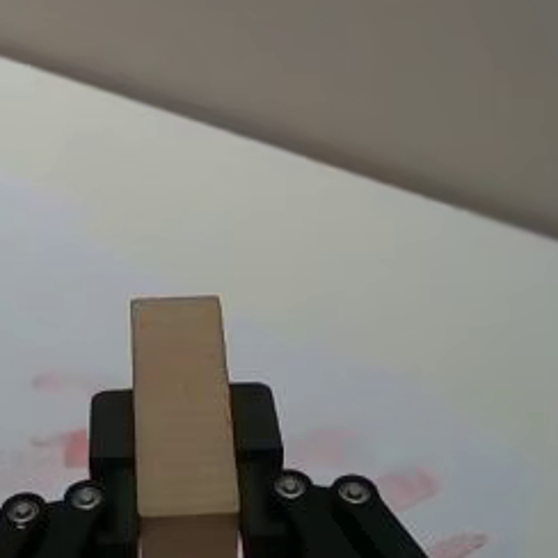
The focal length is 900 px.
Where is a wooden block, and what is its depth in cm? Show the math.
Pixel: (188, 492)
Edge pixels: (135, 440), (231, 436)
Size in pixels = √((231 − 135)² + (440 − 436)²) = 96 px
Actual size ≈ 1.7 cm
Distance from the camera = focal length × actual size / size in pixels = 900 × 1.7 / 96 = 15.9 cm
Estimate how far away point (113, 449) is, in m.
0.162
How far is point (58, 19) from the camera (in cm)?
44.4
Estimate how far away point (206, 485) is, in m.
0.157
